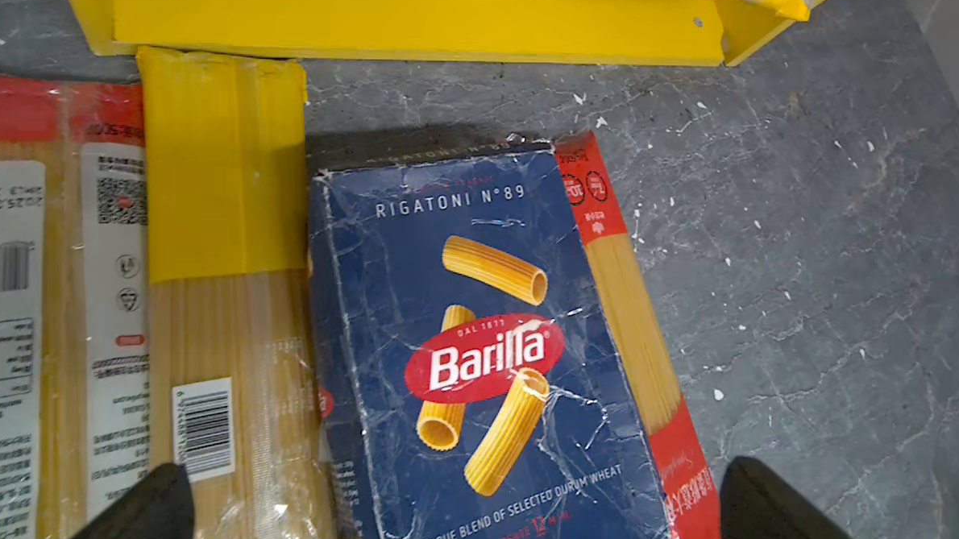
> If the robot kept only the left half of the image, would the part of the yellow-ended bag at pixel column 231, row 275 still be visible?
yes
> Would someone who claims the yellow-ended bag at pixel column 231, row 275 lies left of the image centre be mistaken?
no
